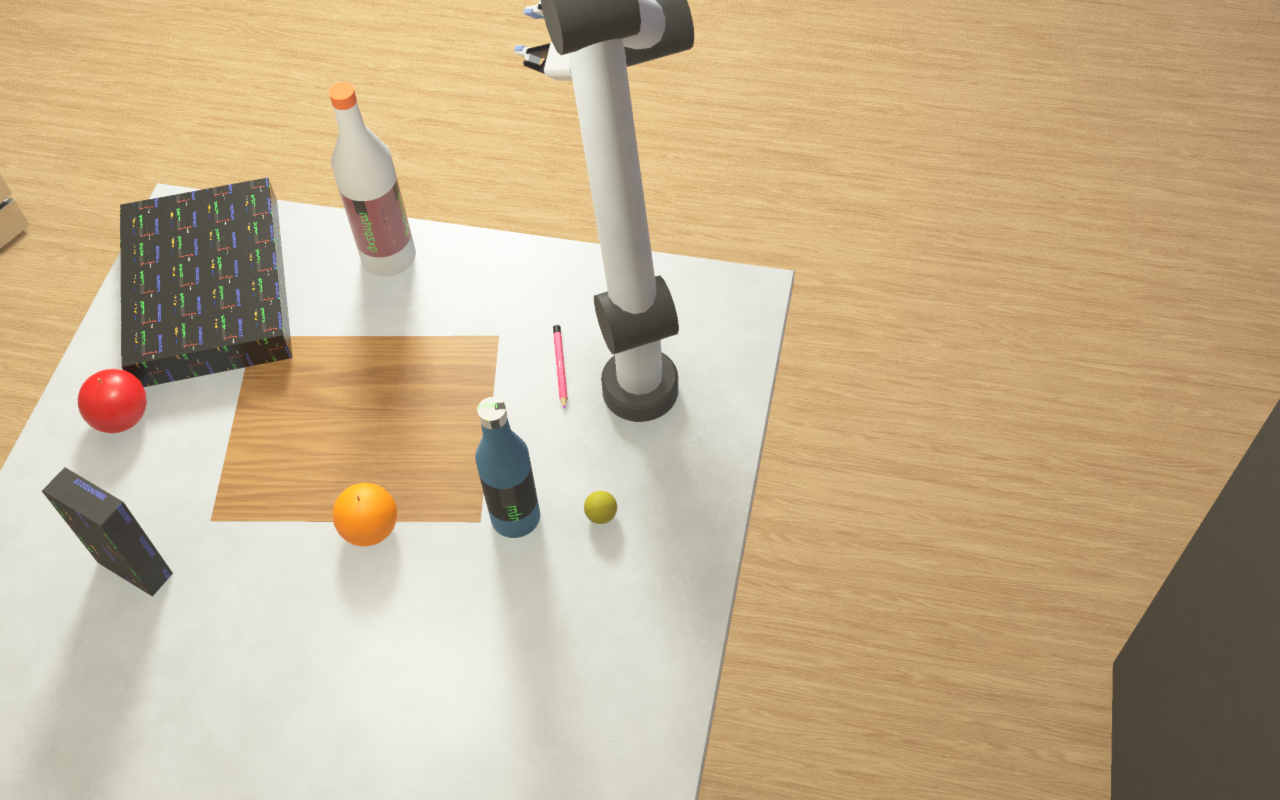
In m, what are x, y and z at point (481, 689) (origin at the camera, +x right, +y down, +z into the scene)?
(-0.176, 0.321, 1.508)

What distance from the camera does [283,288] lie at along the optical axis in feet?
5.964

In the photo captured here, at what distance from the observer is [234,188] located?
6.168ft

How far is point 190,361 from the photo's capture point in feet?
5.689

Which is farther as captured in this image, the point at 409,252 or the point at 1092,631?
the point at 1092,631

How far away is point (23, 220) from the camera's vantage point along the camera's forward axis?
2.753 metres

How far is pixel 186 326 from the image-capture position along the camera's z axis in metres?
1.746

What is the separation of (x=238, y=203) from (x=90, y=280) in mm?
1004

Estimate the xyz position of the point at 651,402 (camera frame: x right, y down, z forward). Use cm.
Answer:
(1.4, 0.3, 167.4)

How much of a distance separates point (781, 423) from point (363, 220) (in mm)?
975

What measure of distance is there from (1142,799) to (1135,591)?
1.507 ft

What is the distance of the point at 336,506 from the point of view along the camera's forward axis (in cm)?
157.9

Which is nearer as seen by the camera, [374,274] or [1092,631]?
[374,274]

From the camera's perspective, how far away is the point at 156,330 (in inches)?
68.67

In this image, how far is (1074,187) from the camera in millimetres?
2759

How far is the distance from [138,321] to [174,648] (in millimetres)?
451

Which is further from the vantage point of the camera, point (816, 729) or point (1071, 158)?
point (1071, 158)

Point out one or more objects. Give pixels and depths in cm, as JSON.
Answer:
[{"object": "box", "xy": [202, 283], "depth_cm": 178.6}, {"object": "pencil", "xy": [560, 365], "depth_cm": 174.1}]
